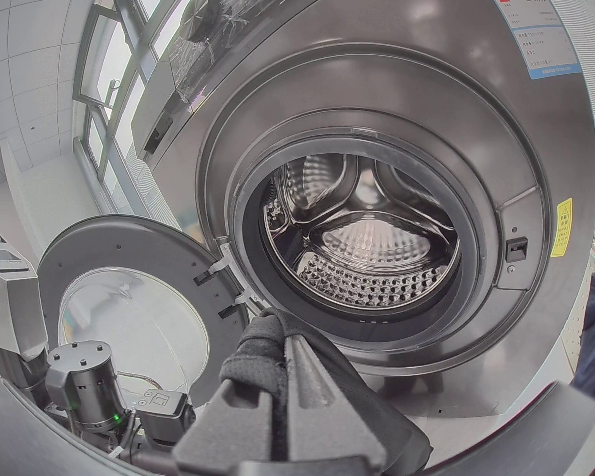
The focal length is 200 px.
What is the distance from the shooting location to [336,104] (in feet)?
0.49

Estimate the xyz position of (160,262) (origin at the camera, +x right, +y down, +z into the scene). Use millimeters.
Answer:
(-213, 41, 273)

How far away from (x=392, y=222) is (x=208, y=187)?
1.349 ft

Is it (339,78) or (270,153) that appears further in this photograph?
(270,153)

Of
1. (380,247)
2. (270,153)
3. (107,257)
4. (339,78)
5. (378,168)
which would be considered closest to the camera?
(339,78)

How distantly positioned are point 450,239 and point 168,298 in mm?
596

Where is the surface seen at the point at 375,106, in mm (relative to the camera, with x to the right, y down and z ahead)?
(65, -103, 137)

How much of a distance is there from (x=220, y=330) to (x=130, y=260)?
19.5 cm

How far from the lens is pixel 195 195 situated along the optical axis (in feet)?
0.93

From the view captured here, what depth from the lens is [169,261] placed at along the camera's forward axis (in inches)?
10.93

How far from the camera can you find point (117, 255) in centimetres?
24.3

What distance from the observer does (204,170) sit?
255mm

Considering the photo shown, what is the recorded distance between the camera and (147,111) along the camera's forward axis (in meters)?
0.23

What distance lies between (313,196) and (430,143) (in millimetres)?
410

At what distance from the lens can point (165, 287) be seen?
28.1 centimetres

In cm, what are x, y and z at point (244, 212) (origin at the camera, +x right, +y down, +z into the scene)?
(-7.0, -3.4, 25.9)

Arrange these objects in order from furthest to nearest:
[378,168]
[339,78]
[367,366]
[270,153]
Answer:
[378,168] > [367,366] > [270,153] > [339,78]

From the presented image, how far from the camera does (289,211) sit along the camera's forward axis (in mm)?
589

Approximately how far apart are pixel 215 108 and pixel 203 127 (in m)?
0.03

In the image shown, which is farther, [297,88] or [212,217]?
[212,217]

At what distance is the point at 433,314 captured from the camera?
0.771ft

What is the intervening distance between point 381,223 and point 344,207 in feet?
0.32
